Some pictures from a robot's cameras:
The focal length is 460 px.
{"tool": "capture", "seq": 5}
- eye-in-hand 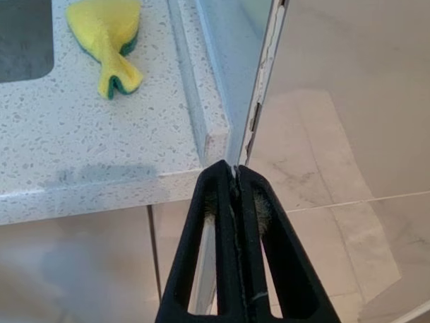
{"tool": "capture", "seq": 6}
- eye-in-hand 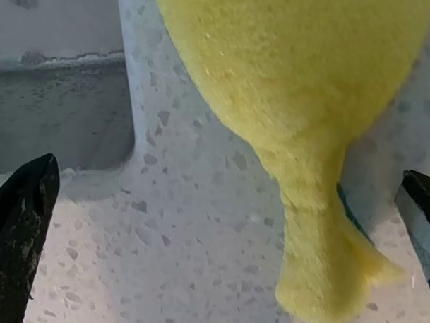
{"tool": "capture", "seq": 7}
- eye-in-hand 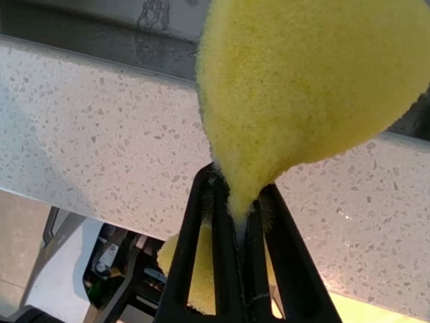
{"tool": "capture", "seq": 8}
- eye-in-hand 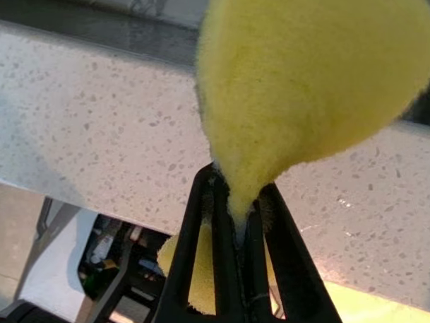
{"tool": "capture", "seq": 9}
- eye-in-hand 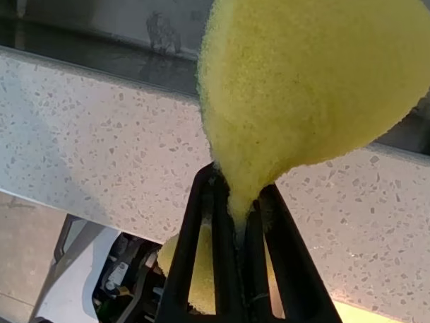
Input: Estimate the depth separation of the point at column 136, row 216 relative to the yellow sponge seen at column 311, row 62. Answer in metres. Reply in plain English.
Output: It's 0.204 m farther away.
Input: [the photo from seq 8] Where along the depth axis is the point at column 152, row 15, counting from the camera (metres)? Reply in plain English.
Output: Roughly 0.474 m from the viewpoint.
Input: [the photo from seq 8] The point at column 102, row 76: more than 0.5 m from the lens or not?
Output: no
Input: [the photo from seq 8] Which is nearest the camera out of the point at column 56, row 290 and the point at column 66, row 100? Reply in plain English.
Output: The point at column 66, row 100 is closest.
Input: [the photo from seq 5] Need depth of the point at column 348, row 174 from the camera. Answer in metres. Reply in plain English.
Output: Approximately 0.329 m.
